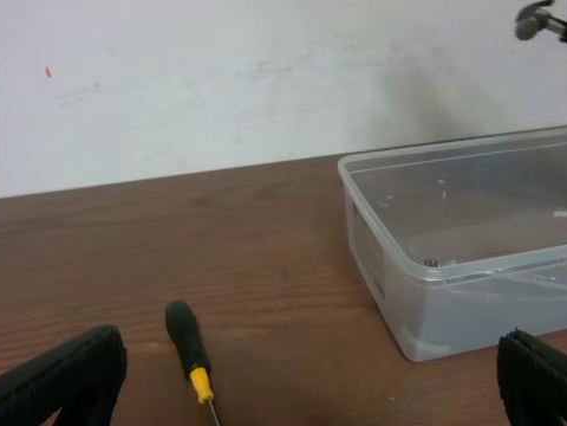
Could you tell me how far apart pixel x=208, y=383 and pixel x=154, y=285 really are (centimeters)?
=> Just about 14.2 cm.
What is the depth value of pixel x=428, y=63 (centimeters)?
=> Roughly 55.8 cm from the viewpoint.
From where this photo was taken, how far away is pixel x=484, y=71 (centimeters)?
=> 57.3 cm from the camera.
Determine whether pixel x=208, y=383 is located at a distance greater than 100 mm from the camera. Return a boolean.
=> true
